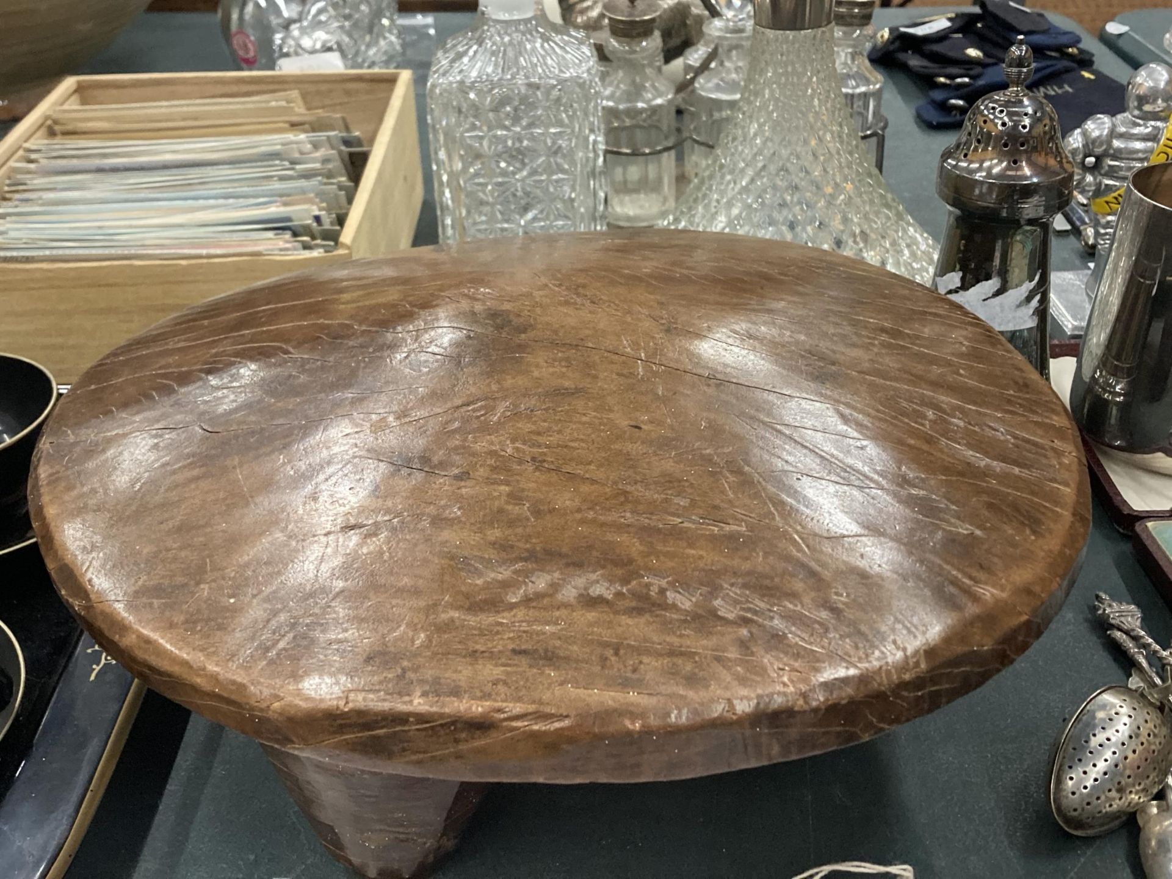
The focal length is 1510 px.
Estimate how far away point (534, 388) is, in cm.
59.3
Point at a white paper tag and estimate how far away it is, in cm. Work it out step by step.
Position in the image: (993, 301)
Opposite edges: (937, 282), (1036, 315)
Size in pixels = sqrt((1036 - 937)**2 + (315 - 282)**2) = 104 px
Actual size ~ 5.3 cm
Depth = focal length * actual size / size in pixels = 1510 * 5.3 / 104 = 77.0 cm
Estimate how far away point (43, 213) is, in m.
0.867
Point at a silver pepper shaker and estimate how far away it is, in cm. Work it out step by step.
Position in the image: (1006, 210)
Opposite edges: (1011, 343), (1020, 36)
Size in pixels = sqrt((1020 - 1011)**2 + (343 - 36)**2) = 307 px
Actual size ~ 14.9 cm
Depth = focal length * actual size / size in pixels = 1510 * 14.9 / 307 = 73.3 cm
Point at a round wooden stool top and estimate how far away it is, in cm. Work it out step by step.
Position in the image: (565, 510)
Opposite edges: (40, 510), (1082, 502)
Size in pixels = sqrt((1082 - 40)**2 + (510 - 502)**2) = 1042 px
Actual size ~ 38.1 cm
Depth = focal length * actual size / size in pixels = 1510 * 38.1 / 1042 = 55.2 cm
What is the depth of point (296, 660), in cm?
51.4
